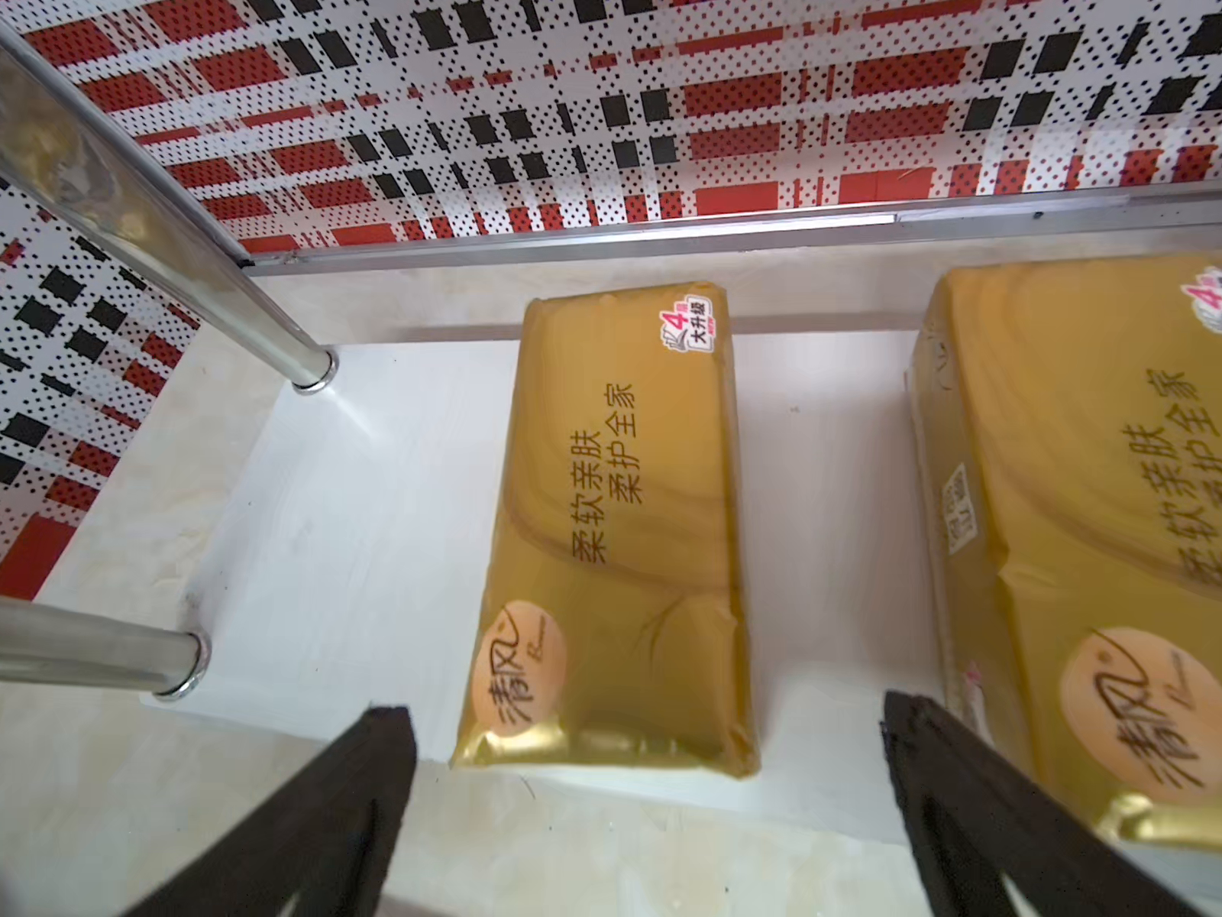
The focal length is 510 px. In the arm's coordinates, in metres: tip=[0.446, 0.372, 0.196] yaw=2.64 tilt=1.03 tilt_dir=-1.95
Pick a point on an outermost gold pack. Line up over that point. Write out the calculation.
Outermost gold pack: pixel (612, 676)
Where the gripper would land: (679, 756)
Gap right in the image ≈ -0.016 m
Gap up in the image ≈ 0.017 m
Image right, in the arm's axes = (cos(yaw), sin(yaw)) = (cos(2.64), sin(2.64)) = (-0.877, 0.481)
Image up, in the arm's axes = (-sin(yaw), cos(yaw)) = (-0.481, -0.877)
Move = gap right * image right + gap up * image up = -0.016 * (-0.877, 0.481) + 0.017 * (-0.481, -0.877) = (0.006, -0.023) m
New position = tip + move = (0.446, 0.372) + (0.006, -0.023) = (0.452, 0.349) m
Distance to move = sqrt(0.006^2 + (-0.023)^2) = 0.024 m
Lined up before moving (within 0.02 m)? 0.024 >= 0.02, so no
